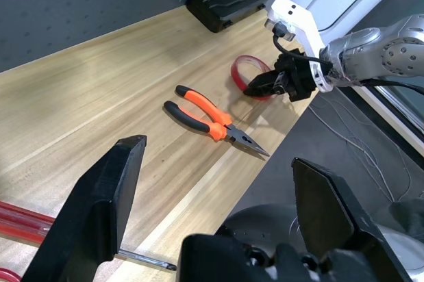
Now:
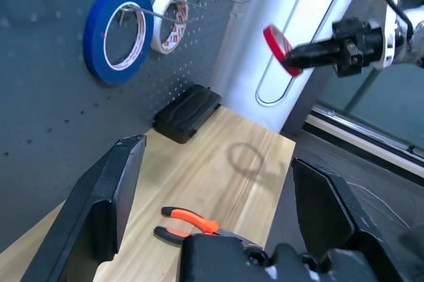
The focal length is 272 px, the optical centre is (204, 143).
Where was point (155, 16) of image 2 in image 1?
out of view
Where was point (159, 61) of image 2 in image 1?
out of view
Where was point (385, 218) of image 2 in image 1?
[376, 186]
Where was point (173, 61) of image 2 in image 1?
out of view
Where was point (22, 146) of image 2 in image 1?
out of view
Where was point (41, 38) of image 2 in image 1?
out of view
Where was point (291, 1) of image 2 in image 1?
out of view
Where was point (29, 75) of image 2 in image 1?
out of view
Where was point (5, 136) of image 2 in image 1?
out of view
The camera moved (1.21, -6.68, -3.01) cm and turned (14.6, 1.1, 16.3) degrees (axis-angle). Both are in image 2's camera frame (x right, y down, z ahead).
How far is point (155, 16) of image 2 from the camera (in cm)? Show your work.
Same point in image 1: out of view, so can't triangulate
Depth by eye ≈ 36.0 cm
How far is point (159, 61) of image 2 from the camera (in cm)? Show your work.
Same point in image 1: out of view, so can't triangulate
Depth by eye ≈ 45.5 cm
